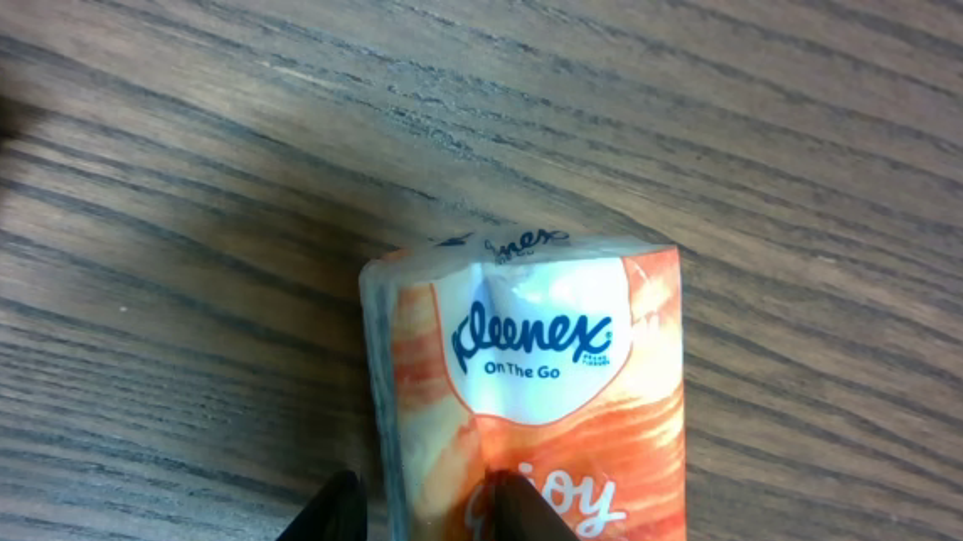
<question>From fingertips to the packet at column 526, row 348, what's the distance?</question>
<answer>The fingertips are 33 mm from the packet at column 526, row 348.</answer>
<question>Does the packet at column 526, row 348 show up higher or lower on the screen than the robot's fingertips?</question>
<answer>In the frame, the packet at column 526, row 348 appears higher than the robot's fingertips.</answer>
